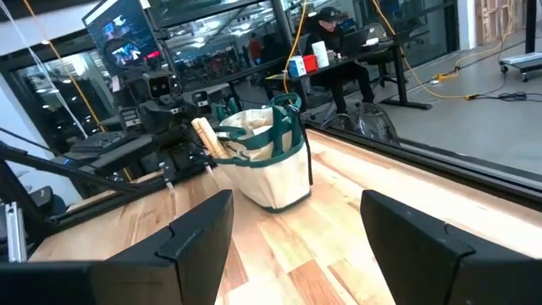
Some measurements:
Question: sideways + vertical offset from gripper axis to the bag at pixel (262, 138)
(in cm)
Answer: Left by 3.1 centimeters and down by 7.0 centimeters

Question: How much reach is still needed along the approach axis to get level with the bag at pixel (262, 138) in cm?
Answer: ~29.7 centimeters

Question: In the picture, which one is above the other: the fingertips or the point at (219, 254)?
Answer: The fingertips

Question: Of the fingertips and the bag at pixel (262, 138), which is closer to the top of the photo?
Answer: The bag at pixel (262, 138)

